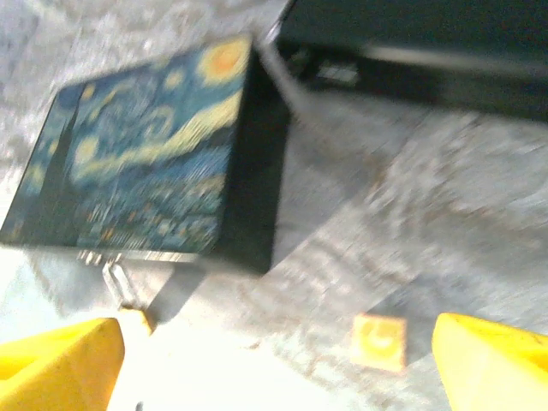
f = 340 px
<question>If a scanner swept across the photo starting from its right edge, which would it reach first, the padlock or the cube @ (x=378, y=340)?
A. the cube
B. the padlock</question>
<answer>A. the cube</answer>
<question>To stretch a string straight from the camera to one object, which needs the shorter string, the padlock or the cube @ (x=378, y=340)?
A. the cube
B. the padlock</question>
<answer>A. the cube</answer>
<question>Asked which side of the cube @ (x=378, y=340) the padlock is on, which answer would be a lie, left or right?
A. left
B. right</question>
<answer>B. right</answer>
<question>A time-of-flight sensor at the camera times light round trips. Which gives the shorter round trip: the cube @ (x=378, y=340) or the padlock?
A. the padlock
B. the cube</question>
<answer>B. the cube</answer>
